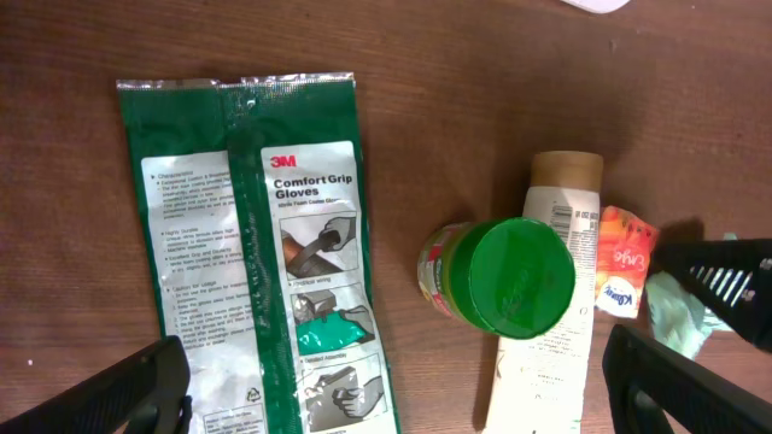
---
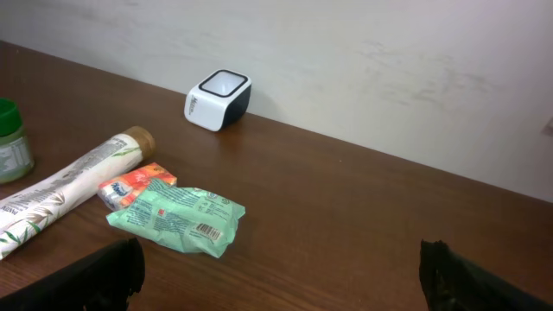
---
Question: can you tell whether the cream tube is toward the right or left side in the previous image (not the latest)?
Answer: right

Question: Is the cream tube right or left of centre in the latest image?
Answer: left

